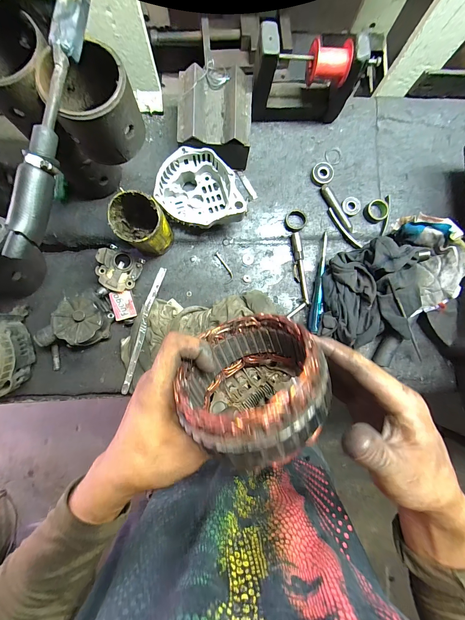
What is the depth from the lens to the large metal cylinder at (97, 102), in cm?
29.5
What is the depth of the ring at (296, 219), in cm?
48.4
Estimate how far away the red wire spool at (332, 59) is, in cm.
39.6
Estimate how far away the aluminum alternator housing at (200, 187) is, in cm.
45.1
